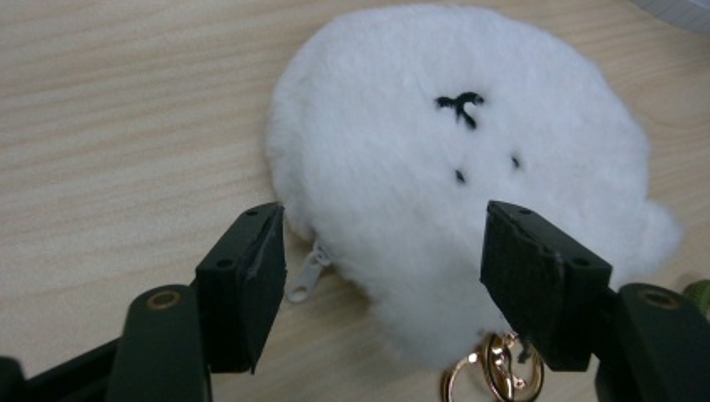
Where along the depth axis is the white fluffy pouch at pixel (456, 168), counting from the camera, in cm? Roughly 12.6cm.
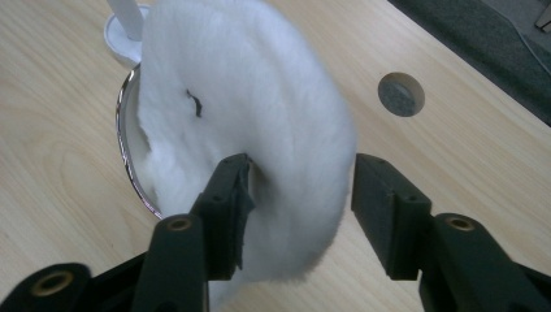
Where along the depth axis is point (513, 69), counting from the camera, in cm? Roughly 115.5cm.
